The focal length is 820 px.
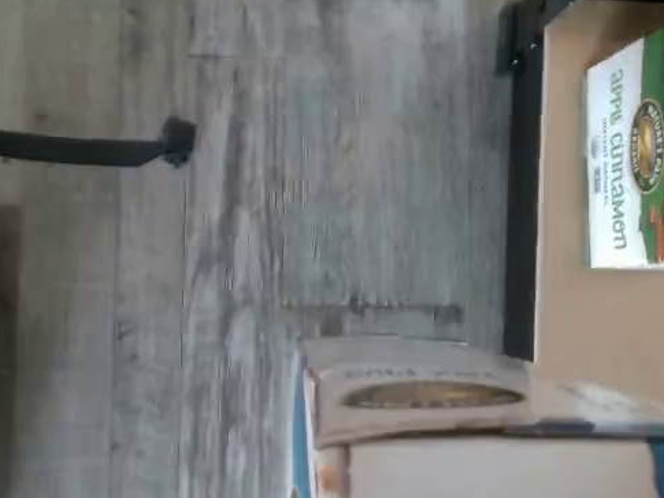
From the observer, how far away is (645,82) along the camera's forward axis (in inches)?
17.69

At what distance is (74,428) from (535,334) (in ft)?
1.051

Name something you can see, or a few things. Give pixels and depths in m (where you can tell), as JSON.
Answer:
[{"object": "black cable", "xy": [25, 145]}, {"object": "green apple cinnamon box", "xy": [660, 151], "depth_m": 0.434}, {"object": "bottom shelf", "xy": [612, 320], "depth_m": 0.529}]

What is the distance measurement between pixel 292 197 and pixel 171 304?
0.115 m

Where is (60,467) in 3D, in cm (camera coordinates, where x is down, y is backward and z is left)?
(15.1, -57.1, 18.8)

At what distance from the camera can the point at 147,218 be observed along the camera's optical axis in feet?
1.922

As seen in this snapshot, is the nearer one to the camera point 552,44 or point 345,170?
point 552,44

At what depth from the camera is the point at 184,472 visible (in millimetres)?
576

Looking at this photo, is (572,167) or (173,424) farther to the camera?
(173,424)

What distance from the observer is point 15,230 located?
1.901ft

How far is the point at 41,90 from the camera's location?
587 millimetres

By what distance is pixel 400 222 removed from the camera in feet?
1.975

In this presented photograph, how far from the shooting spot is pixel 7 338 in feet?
1.883

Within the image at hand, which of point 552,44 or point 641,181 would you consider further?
point 552,44

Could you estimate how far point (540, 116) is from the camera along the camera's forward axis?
0.537 m

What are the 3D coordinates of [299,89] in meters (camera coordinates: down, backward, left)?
(-0.116, -0.601, 0.024)

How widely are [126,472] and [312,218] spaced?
0.221m

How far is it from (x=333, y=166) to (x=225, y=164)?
0.078m
